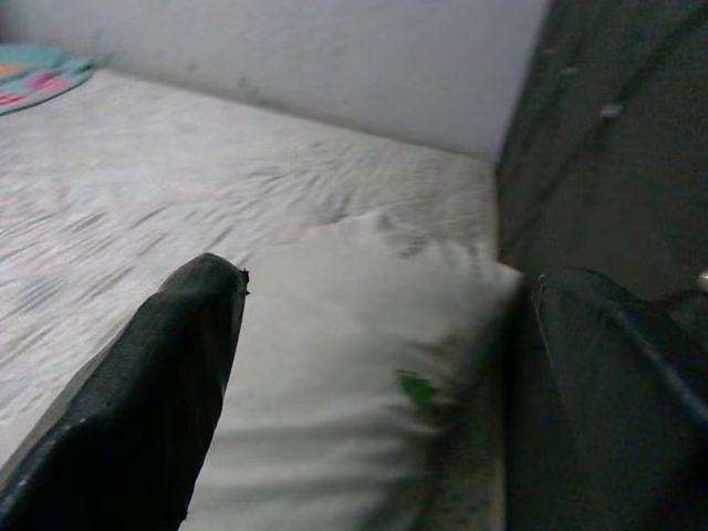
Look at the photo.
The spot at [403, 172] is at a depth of 45.3 inches.
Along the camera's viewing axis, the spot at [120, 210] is 32.6 inches out.
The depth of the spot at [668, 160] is 13.0 inches.
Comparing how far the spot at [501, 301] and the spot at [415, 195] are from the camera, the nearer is the spot at [501, 301].
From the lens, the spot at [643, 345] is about 2.7 inches away.
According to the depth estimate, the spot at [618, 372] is 2.8 inches from the camera.
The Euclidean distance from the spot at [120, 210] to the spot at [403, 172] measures 25.7 inches.
